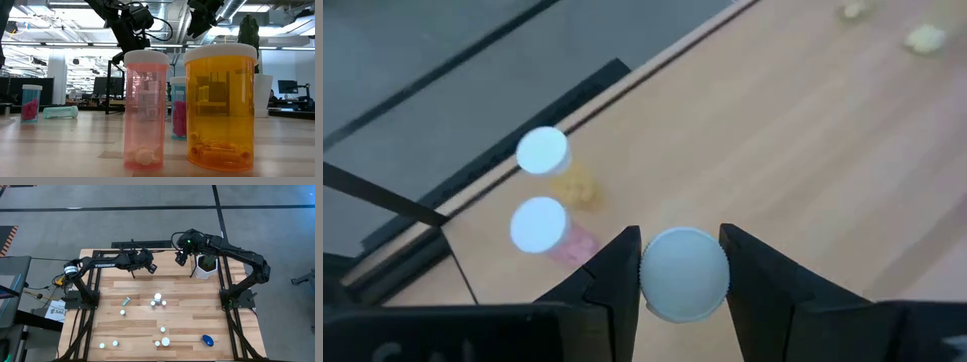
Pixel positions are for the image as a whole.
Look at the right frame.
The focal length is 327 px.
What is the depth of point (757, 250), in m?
0.083
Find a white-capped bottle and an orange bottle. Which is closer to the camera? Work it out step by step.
White-capped bottle: at (684, 273), depth ≈ 9.1 cm
Orange bottle: at (553, 160), depth ≈ 15.6 cm
Compare the depths: 9.1 < 15.6
Closer: white-capped bottle
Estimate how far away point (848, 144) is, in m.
0.205
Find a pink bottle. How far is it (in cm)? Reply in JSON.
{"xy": [546, 226], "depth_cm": 14.0}
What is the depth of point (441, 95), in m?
1.491
